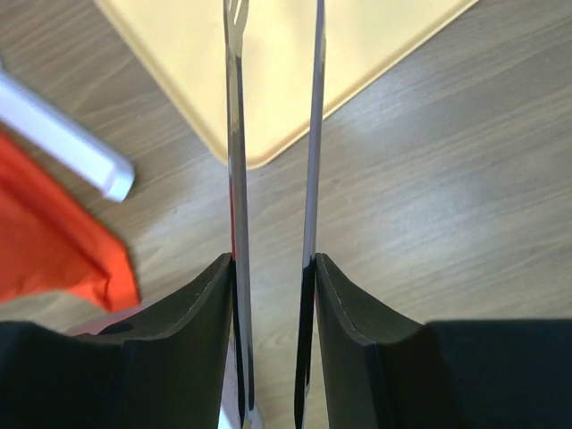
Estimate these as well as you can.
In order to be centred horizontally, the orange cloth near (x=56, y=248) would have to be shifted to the right.
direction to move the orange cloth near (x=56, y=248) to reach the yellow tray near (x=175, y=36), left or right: right
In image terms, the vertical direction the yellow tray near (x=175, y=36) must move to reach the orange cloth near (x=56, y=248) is down.
